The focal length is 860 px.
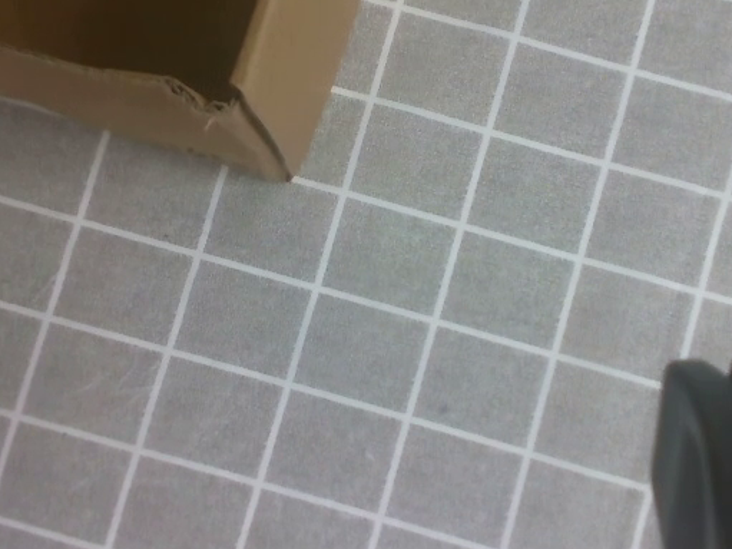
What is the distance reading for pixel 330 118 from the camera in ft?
1.123

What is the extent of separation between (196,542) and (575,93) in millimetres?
227

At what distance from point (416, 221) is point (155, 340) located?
0.365 ft

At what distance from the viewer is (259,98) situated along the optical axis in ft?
0.756

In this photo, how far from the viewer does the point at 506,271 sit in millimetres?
336

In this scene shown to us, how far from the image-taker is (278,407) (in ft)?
1.097

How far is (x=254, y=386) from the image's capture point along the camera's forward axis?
335 millimetres

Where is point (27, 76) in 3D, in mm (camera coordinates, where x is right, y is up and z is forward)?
(-99, 58, 258)

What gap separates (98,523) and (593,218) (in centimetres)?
22.3

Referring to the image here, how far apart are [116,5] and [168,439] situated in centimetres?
17.1

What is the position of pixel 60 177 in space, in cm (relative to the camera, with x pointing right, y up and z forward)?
(-11.9, 3.8, 34.3)

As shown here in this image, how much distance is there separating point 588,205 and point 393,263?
80mm

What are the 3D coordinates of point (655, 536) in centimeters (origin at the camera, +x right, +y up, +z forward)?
(10.9, -9.9, 32.7)

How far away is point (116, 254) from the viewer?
13.39 inches

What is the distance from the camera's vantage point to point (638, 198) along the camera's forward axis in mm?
337

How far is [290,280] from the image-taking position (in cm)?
33.8

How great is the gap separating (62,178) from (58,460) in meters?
0.109

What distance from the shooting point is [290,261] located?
33.8cm
